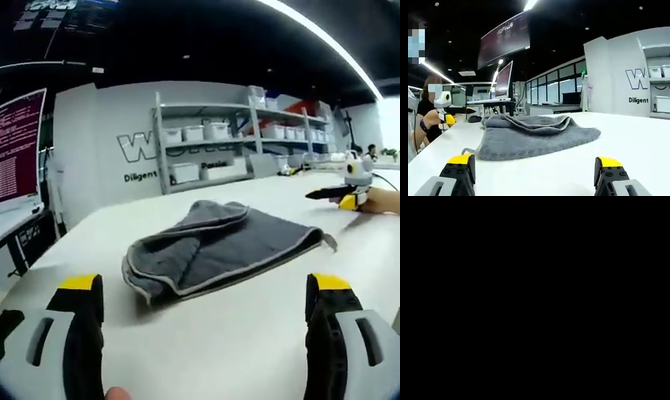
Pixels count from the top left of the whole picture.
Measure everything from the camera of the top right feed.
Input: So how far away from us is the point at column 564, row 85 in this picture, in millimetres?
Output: roughly 4579 millimetres
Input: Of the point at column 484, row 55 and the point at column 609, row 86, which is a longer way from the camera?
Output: the point at column 609, row 86
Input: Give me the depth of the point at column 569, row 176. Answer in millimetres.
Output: roughly 125 millimetres
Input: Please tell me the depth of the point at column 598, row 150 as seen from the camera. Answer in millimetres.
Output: roughly 202 millimetres
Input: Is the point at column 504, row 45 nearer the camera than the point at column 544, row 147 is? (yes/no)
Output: no
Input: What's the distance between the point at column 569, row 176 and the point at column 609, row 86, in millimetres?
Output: roughly 2662 millimetres
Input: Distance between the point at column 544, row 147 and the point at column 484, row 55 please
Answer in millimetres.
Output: roughly 924 millimetres
